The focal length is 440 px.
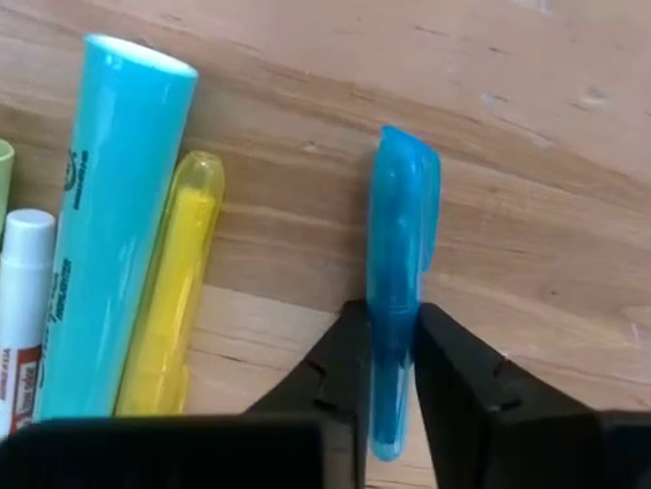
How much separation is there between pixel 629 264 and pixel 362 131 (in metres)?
0.074

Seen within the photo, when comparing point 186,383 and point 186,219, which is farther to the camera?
point 186,383

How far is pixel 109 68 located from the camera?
7.2 centimetres

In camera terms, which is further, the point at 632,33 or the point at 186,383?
the point at 186,383

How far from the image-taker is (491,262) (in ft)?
0.335

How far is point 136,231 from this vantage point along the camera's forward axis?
0.272 ft

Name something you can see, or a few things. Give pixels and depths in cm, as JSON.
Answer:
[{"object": "blue marker", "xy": [395, 277], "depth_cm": 9.2}]

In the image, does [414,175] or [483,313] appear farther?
[483,313]

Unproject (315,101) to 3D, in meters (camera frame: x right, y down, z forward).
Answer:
(-0.002, -0.028, 0.087)

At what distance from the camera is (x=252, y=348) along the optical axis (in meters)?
0.110

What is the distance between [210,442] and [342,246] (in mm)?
67

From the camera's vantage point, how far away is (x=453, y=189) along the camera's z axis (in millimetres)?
95

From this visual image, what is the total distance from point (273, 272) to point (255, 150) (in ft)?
0.092

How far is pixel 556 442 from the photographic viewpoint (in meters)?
0.042

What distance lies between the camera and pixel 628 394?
4.68 inches

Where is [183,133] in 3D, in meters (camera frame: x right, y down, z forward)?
(-0.028, -0.022, 0.090)

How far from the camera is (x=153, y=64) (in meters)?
0.074

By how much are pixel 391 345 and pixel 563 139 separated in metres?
0.058
